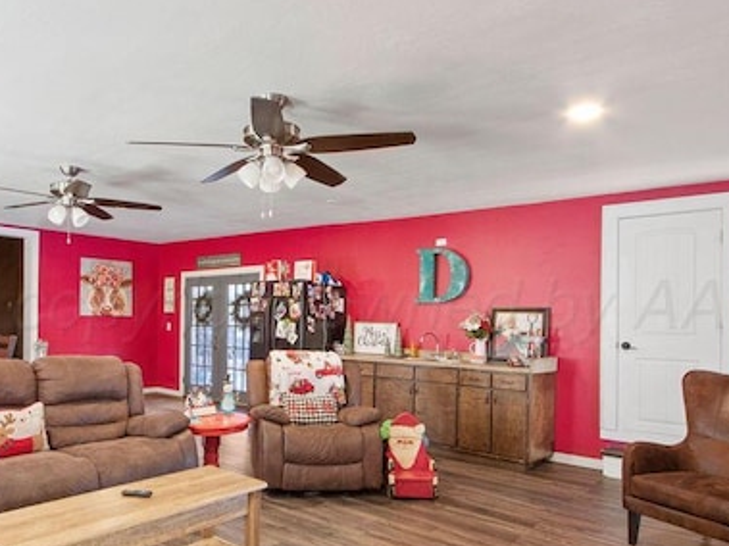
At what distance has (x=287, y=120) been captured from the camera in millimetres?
3159

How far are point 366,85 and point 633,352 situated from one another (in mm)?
3638

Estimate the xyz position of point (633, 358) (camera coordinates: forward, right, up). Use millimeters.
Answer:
(5123, 2243, -751)

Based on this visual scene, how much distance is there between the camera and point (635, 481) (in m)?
3.39

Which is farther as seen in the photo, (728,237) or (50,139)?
(728,237)

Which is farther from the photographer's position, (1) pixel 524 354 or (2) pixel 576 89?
(1) pixel 524 354

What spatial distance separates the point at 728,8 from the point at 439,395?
3874mm

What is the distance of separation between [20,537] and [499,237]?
4919 millimetres

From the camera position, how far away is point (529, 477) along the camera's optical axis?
15.7 feet

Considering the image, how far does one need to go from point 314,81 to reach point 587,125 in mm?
1679

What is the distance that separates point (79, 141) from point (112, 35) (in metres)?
1.55

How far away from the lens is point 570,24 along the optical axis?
2.29m

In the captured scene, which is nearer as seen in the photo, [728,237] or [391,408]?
[728,237]

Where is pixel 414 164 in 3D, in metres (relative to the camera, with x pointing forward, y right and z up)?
(4.18, 0.33, 0.77)

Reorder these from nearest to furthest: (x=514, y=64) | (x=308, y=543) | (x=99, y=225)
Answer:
(x=514, y=64) → (x=308, y=543) → (x=99, y=225)

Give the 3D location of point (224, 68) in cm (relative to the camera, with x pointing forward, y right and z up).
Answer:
(251, -65, 92)

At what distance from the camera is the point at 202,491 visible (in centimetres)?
247

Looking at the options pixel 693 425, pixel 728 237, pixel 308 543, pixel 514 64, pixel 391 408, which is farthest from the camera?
pixel 391 408

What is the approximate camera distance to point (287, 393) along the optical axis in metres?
4.25

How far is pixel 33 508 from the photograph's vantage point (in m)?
2.12

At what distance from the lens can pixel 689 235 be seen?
4975mm

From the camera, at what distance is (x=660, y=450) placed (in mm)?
3568

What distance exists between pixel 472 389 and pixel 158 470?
3027 millimetres
